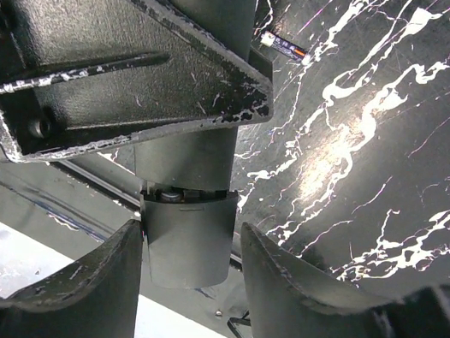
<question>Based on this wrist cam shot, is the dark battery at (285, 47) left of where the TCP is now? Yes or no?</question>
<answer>no</answer>
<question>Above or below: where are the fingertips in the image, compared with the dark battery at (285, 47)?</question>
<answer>below</answer>
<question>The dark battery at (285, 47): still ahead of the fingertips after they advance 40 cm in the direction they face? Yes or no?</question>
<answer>no</answer>
